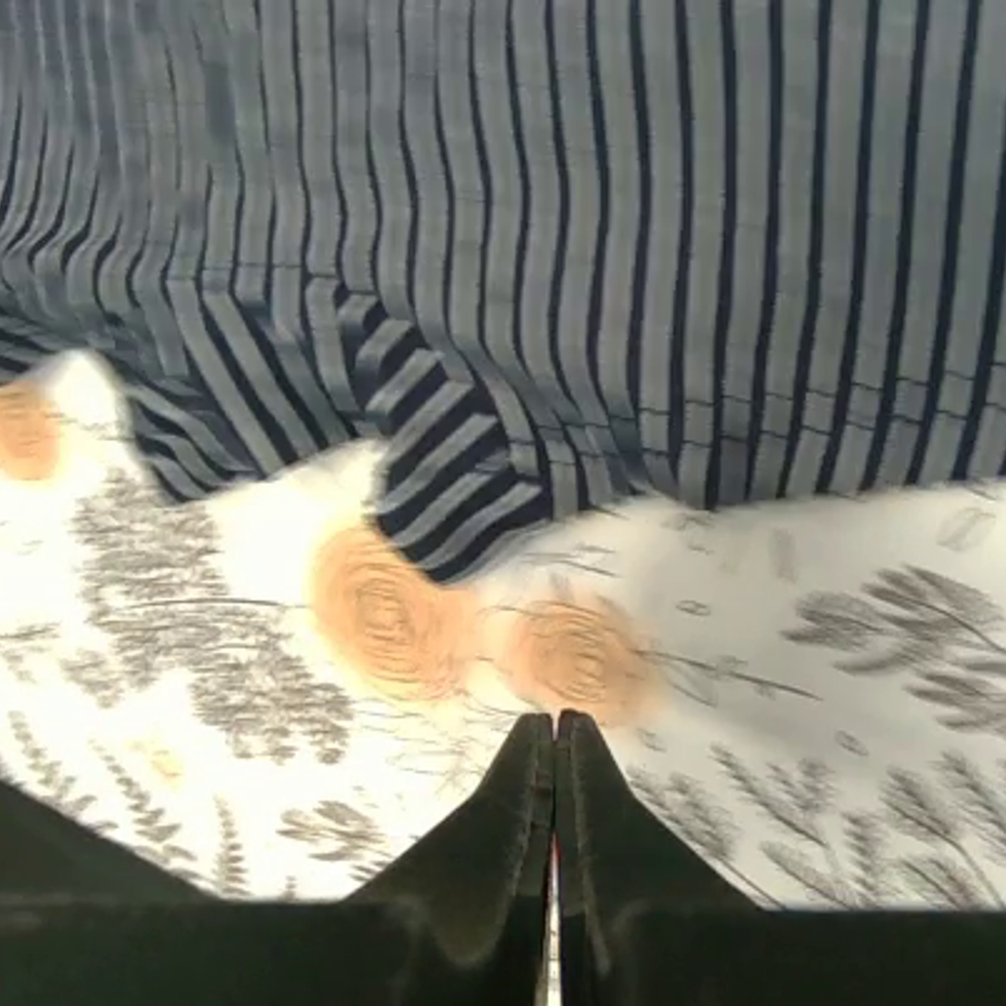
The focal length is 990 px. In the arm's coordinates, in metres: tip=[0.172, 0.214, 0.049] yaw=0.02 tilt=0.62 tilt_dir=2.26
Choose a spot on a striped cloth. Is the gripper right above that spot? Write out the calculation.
Striped cloth: pixel (706, 251)
Spot straight below the gripper: (642, 643)
Gap right in the picture ~ 0.009 m
Gap up in the picture ~ 0.068 m
Picture right, in the arm's axes = (cos(yaw), sin(yaw)) = (cos(0.02), sin(0.02)) = (1.000, 0.020)
Picture up, in the arm's axes = (-sin(yaw), cos(yaw)) = (-0.020, 1.000)
Move = gap right * picture right + gap up * picture up = 0.009 * (1.000, 0.020) + 0.068 * (-0.020, 1.000) = (0.008, 0.068) m
Target = tip + move = (0.172, 0.214) + (0.008, 0.068) = (0.180, 0.282) m
Length of the move = sqrt(0.008**2 + 0.068**2) = 0.068 m
Lined up (within 0.02 m)? 0.068 >= 0.02, so no
